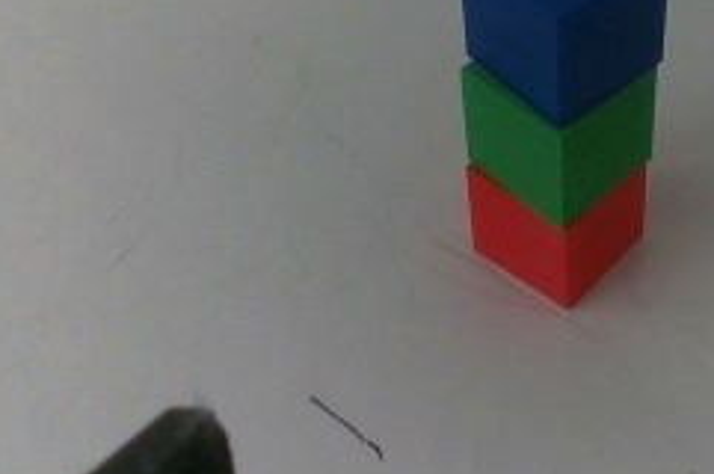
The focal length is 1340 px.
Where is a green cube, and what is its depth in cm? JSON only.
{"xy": [549, 161], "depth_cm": 46.0}
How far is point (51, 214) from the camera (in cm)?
55.6
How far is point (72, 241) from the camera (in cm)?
54.5
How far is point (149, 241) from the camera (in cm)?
54.5
